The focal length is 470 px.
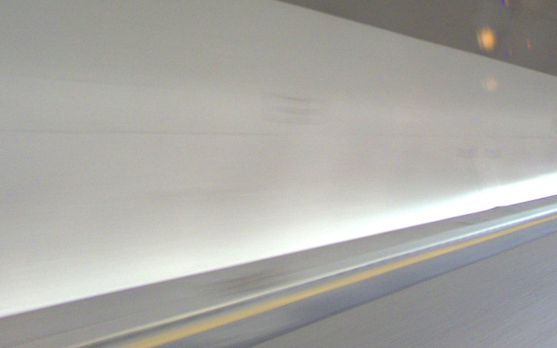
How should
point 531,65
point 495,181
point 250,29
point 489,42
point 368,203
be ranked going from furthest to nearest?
point 531,65
point 495,181
point 489,42
point 368,203
point 250,29

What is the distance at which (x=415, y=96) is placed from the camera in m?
7.79

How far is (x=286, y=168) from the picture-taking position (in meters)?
5.90

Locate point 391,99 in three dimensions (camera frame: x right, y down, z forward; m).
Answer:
(1.81, -1.15, 7.37)

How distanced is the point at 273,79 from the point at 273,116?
44 cm

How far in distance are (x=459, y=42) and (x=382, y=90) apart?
2.30 m

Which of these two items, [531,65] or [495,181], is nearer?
[495,181]

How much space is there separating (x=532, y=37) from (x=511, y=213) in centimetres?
408

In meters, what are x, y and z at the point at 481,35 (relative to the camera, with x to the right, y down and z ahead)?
(3.89, -2.55, 8.67)

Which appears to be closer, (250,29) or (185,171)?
(185,171)

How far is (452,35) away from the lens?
26.4 feet

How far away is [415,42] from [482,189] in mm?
3352

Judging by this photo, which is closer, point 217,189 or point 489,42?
point 217,189

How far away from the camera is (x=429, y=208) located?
7722 millimetres

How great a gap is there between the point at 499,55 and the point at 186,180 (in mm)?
7514

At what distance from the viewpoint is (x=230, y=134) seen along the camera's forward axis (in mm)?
5367

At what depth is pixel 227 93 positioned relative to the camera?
17.5 ft

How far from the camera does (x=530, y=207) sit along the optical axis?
928cm

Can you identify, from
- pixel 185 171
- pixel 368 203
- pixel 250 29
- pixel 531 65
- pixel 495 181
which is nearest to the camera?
pixel 185 171

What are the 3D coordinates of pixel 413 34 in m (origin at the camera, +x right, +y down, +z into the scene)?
(2.18, -2.17, 7.38)

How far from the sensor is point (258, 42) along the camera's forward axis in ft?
18.1

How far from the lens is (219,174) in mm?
5227

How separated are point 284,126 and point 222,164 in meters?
1.08
